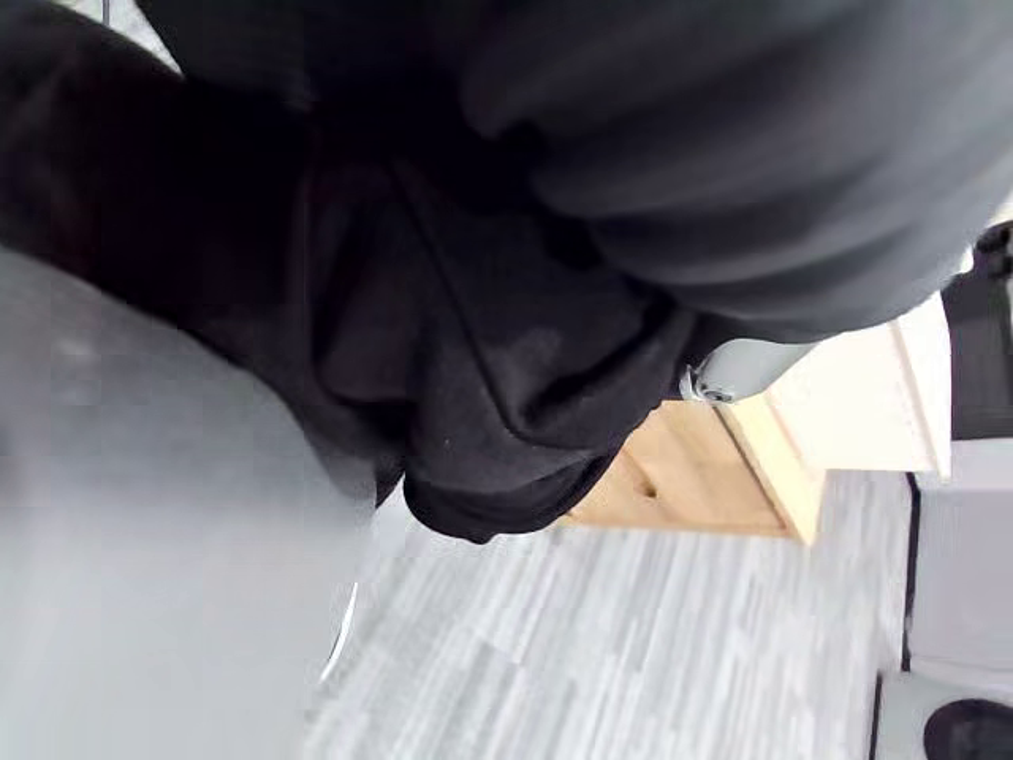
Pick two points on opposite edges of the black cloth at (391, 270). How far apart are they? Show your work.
True size ≈ 15.1 cm
Opposite edges: (67, 270), (952, 270)
Size in pixels = 952 - 67 = 885 px
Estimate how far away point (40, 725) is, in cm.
7.1
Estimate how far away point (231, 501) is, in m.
0.097
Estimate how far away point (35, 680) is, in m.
0.071
